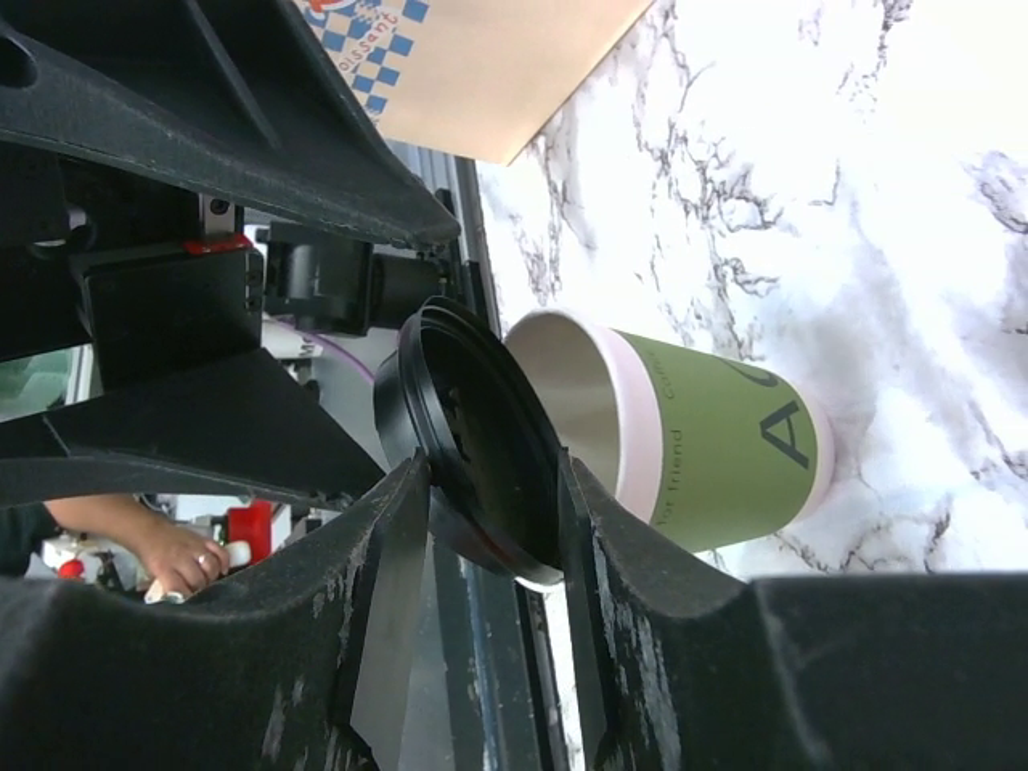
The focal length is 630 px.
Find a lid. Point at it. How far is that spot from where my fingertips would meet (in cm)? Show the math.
Where the fingertips would meet: at (492, 472), depth ≈ 14.9 cm
Lid: at (444, 365), depth ≈ 18.0 cm
Ahead = object depth - fingertip depth = 18.0 - 14.9 = 3.1 cm
Right of the fingertips ≈ -1.5 cm
Down from the fingertips ≈ -2.6 cm
Straight-line distance = √(ahead² + right² + down²) = √(3.1² + (-1.5)² + (-2.6)²) = 4.3 cm
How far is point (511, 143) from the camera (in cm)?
44.2
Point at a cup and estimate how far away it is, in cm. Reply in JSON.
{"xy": [712, 448], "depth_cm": 18.4}
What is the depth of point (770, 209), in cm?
26.1
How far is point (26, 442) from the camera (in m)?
0.163
